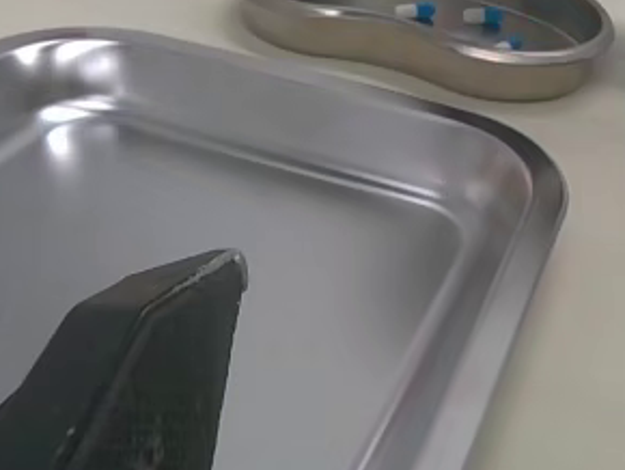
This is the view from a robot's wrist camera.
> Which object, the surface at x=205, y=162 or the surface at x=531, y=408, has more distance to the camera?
surface at x=205, y=162
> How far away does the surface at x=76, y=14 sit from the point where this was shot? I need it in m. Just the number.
0.404
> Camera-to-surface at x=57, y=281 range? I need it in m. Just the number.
0.250
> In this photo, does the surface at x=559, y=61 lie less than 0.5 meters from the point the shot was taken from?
yes
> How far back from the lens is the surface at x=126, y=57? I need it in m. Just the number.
0.324
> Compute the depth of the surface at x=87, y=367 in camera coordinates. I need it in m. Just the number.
0.073
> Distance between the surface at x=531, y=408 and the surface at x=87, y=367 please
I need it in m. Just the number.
0.161
